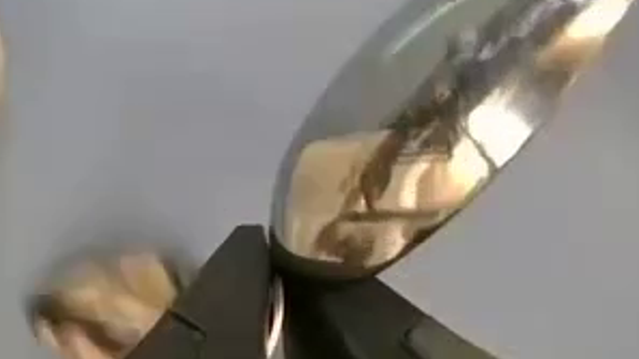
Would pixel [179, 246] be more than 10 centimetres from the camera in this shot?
Yes.
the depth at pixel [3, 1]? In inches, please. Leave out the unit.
7
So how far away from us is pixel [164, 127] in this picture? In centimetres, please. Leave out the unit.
19
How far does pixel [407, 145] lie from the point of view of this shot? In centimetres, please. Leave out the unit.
8
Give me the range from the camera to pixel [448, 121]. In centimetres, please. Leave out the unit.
8
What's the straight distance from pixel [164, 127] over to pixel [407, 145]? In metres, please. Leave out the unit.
0.13
